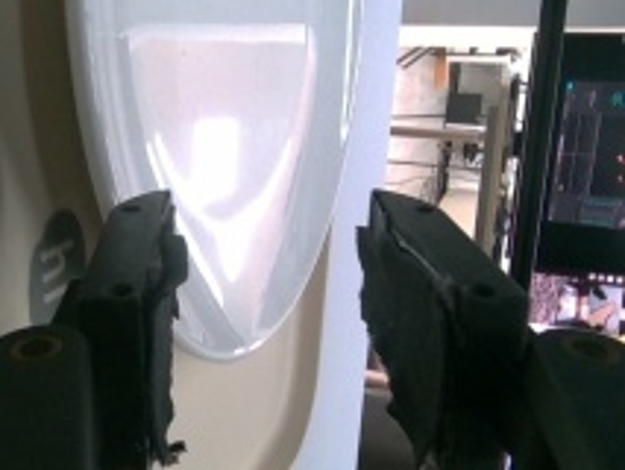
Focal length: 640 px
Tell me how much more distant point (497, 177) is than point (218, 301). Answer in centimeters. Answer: approximately 143.9 cm
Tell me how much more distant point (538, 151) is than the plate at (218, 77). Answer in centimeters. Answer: approximately 111.9 cm
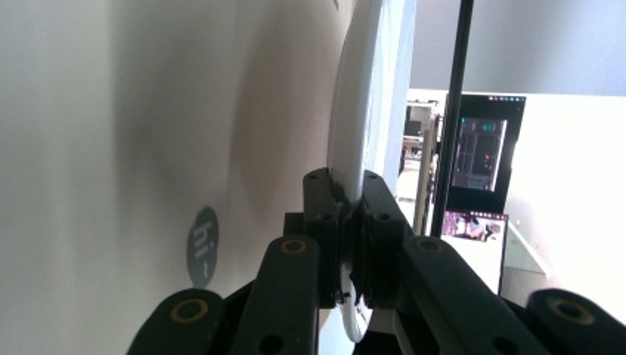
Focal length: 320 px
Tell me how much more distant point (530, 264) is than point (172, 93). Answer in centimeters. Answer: approximately 293.6 cm
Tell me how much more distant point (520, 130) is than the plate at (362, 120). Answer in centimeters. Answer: approximately 142.6 cm
